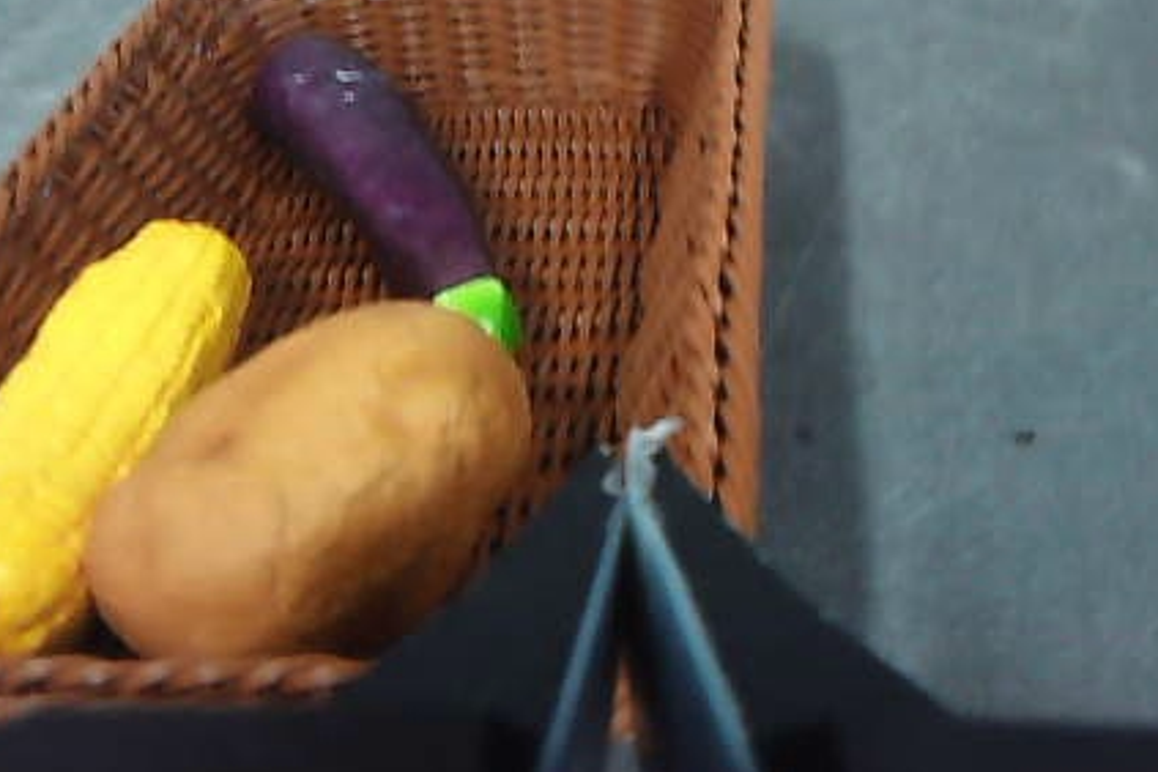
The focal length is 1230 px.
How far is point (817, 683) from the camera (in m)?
0.083
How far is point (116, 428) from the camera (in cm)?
25.8
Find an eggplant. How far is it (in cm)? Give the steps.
Location: (327, 102)
Edge pixels: (362, 225), (445, 158)
Size in pixels = sqrt((445 - 362)^2 + (225 - 158)^2) = 107 px
Real size ≈ 2.8 cm
Distance = focal length * real size / size in pixels = 1230 * 2.8 / 107 = 32.2 cm
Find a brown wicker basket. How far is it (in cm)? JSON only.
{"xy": [581, 61], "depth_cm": 41.1}
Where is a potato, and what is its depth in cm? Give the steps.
Location: (307, 507)
Edge pixels: (130, 642), (509, 358)
Size in pixels = sqrt((509 - 130)^2 + (642 - 358)^2) = 474 px
Real size ≈ 8.7 cm
Distance = focal length * real size / size in pixels = 1230 * 8.7 / 474 = 22.6 cm
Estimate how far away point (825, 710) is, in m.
0.079
